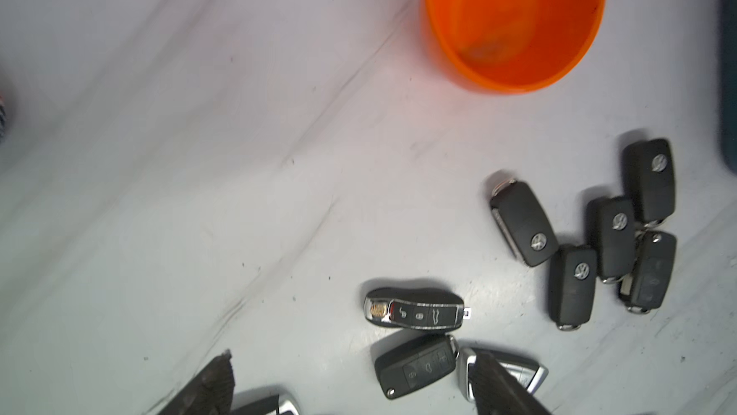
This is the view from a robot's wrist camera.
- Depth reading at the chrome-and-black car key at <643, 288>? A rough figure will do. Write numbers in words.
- twenty-four centimetres
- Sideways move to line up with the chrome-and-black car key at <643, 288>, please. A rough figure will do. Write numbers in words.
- twenty-five centimetres right
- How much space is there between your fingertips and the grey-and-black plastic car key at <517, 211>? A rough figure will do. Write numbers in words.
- nineteen centimetres
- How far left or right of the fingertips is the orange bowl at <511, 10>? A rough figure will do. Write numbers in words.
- twelve centimetres right
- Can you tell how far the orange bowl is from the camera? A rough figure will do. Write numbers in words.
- twenty centimetres
